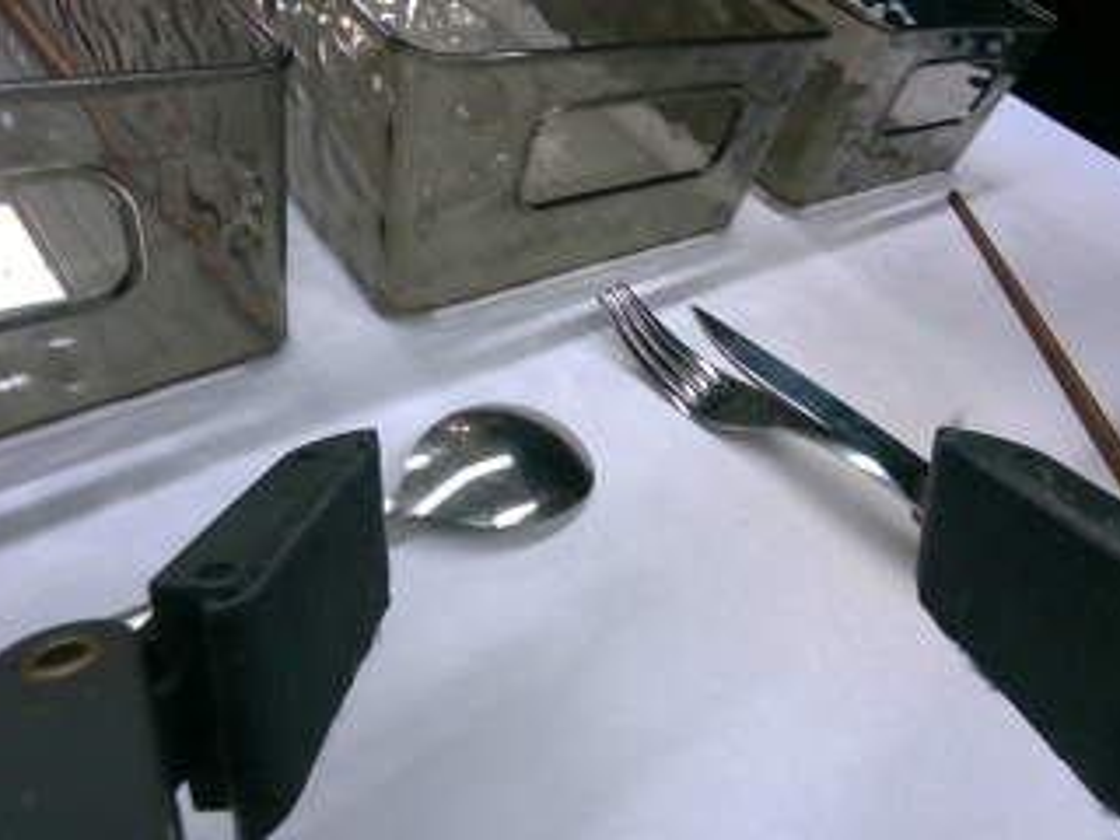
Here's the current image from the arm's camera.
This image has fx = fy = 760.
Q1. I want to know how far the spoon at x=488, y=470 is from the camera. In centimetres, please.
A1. 18 cm

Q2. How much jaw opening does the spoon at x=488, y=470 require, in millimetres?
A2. 46 mm

